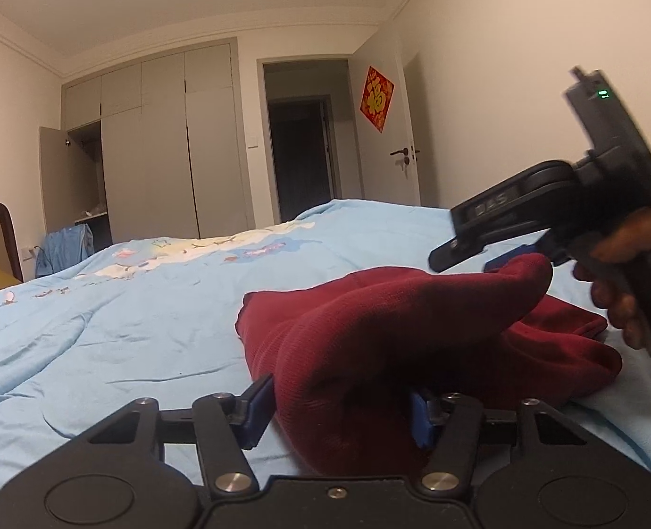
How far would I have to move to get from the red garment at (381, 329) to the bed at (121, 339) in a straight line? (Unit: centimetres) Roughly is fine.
37 centimetres
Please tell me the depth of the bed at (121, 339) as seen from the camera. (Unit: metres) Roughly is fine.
0.37 metres
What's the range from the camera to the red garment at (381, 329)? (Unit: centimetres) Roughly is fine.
12 centimetres
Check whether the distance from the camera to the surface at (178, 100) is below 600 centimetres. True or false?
true
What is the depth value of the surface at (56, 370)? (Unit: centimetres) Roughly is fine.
28 centimetres
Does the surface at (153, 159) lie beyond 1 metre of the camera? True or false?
true
